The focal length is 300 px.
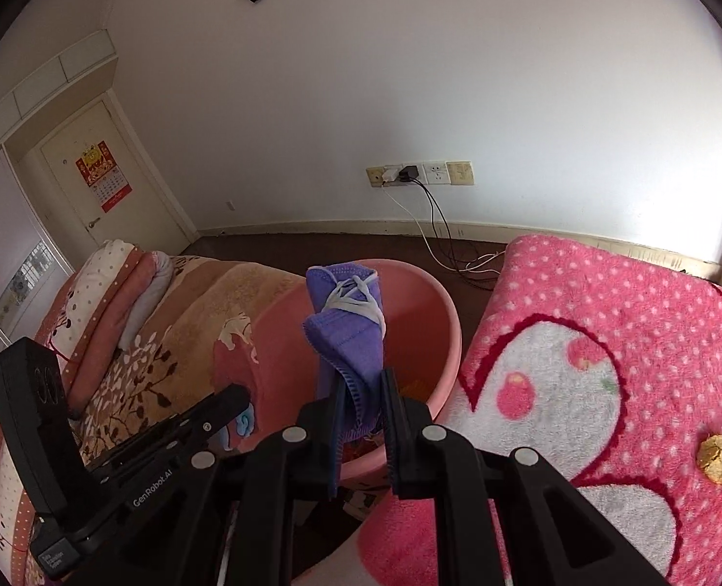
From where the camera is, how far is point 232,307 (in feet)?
1.219

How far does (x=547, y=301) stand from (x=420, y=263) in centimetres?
92.1

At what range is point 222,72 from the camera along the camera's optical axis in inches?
40.83

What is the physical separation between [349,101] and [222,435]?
1082 mm

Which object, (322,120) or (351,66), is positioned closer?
(351,66)

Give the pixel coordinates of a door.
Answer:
[100, 182]

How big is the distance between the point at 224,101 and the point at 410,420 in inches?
65.91

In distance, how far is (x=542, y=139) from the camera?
0.658 metres

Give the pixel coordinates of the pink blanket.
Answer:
[610, 313]

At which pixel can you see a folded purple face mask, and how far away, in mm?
[347, 333], 122 mm

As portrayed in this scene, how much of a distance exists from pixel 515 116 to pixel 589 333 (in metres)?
0.761

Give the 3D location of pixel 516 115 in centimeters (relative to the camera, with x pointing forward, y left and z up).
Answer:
(65.2, -43.5, 50.5)

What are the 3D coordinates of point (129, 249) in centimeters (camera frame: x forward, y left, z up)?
(42.2, 42.1, 8.4)

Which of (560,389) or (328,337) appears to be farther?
(560,389)

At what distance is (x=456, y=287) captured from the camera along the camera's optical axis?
96.9 cm

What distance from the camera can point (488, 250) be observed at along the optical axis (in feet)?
3.338

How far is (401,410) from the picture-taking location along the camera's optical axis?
8.8cm

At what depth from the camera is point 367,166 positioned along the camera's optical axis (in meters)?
1.114

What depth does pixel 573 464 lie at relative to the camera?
0.127 metres

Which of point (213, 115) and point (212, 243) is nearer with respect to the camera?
point (213, 115)
